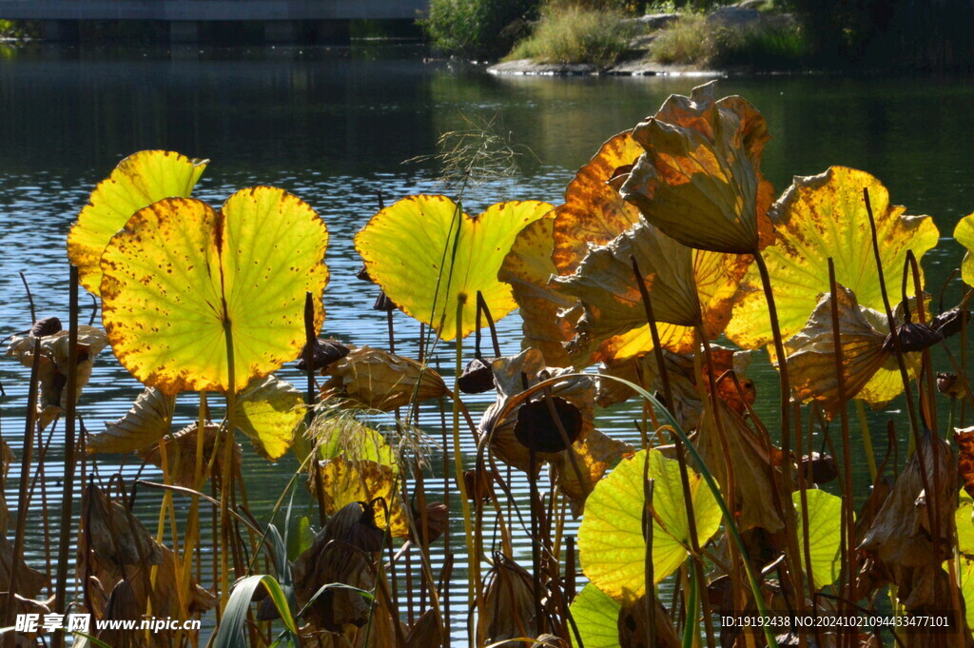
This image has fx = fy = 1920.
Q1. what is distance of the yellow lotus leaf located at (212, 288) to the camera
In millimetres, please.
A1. 3373 millimetres.

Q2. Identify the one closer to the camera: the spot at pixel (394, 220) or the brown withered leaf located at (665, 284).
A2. The brown withered leaf located at (665, 284).

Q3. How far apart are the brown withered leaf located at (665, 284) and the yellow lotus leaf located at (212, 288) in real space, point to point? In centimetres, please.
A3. 85.0 centimetres.

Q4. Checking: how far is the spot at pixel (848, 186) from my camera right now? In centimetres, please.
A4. 346.5 centimetres.

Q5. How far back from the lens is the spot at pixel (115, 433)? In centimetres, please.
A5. 373.4 centimetres.

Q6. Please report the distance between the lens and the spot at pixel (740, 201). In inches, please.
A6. 113.3 inches.

